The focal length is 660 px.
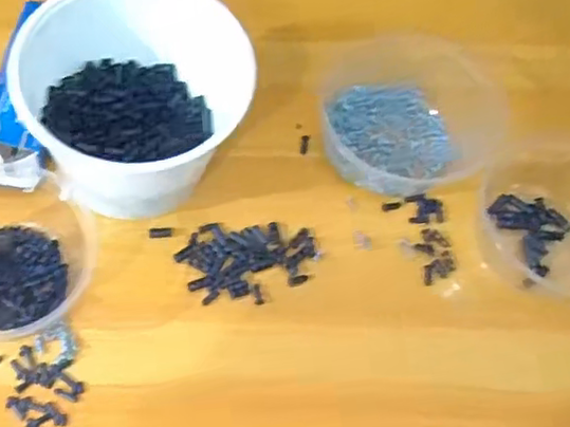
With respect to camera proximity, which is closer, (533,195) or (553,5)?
(533,195)

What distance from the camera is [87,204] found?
0.45 meters

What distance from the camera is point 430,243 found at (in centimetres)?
56.1

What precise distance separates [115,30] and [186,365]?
0.27 metres

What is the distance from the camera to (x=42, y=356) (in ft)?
1.50

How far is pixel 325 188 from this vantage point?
568mm

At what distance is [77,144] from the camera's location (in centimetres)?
49.7

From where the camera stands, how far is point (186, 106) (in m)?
0.55

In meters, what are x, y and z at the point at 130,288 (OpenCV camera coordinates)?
(-0.121, 0.058, 0.496)

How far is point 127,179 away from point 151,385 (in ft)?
0.50

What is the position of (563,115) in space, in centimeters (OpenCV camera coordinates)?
(24.1, -8.3, 67.1)

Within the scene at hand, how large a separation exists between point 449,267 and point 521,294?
0.176ft

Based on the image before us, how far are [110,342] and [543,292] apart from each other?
328 mm

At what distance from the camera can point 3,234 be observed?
48.9 cm

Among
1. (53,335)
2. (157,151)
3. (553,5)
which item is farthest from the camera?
(553,5)

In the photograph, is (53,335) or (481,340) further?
(481,340)

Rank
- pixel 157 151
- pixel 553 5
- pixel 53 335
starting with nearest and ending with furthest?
pixel 53 335
pixel 157 151
pixel 553 5

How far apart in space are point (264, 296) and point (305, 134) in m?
0.15

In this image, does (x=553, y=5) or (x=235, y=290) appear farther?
(x=553, y=5)

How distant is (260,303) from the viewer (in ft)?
1.67

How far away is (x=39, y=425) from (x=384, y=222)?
316 millimetres

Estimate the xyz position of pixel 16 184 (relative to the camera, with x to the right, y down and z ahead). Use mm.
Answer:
(-216, -24, 501)

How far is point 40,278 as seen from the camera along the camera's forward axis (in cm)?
47.3
